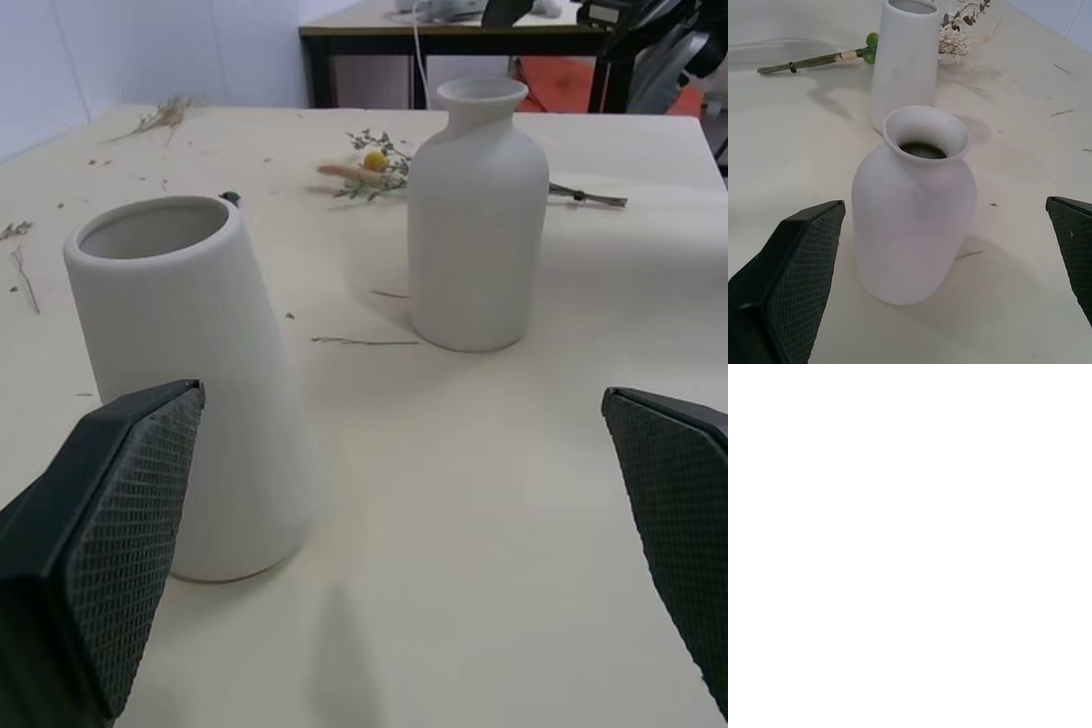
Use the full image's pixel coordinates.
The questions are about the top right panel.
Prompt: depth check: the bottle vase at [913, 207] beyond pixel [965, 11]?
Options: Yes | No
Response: No

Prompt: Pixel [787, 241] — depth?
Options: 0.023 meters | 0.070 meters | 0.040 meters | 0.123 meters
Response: 0.070 meters

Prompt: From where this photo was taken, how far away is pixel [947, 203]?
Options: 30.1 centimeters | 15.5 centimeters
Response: 15.5 centimeters

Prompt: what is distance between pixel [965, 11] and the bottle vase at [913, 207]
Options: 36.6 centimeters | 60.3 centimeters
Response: 36.6 centimeters

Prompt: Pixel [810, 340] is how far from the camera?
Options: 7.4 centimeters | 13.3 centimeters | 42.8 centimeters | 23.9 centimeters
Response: 7.4 centimeters

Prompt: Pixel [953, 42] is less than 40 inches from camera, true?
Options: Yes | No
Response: Yes

